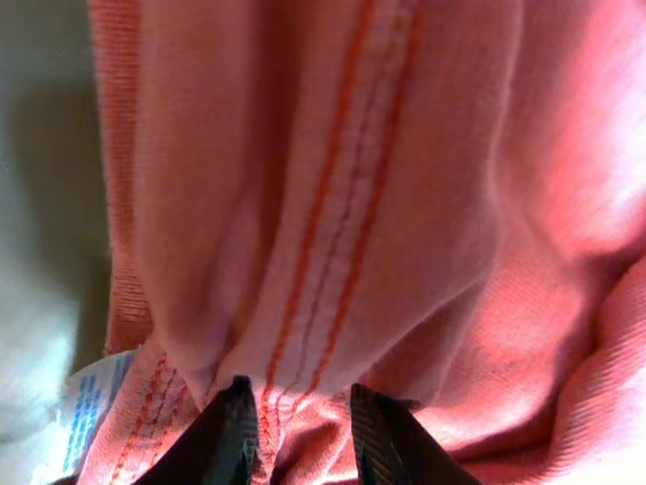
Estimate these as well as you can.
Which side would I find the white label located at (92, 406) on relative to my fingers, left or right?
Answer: Left
